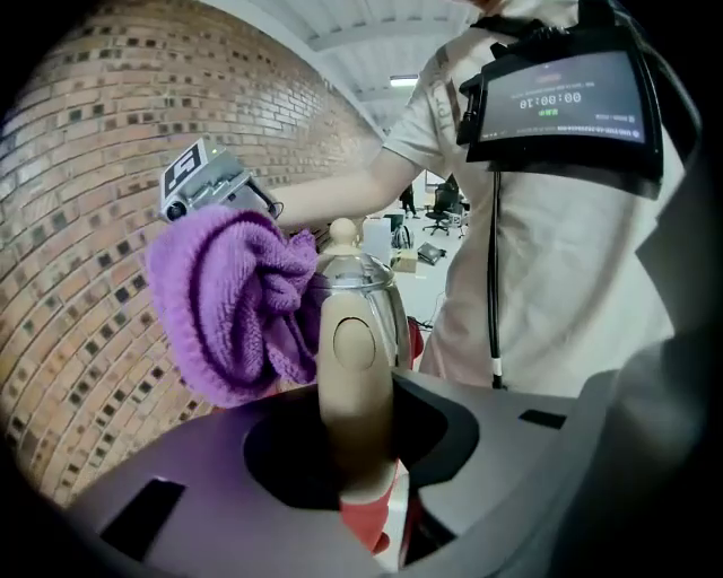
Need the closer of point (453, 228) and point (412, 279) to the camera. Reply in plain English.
That's point (412, 279).
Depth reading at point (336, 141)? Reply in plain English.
Roughly 1.62 metres from the viewpoint.
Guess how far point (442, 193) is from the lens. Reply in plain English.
Estimated at 3.71 metres.
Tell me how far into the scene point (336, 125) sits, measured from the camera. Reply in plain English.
Looks like 1.55 metres.
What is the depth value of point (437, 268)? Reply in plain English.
Estimated at 2.56 metres.
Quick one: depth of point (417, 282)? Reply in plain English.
Its depth is about 2.23 metres.
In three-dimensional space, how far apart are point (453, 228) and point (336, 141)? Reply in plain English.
Looks like 3.40 metres.
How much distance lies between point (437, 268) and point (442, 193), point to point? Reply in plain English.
Estimated: 2.48 metres.
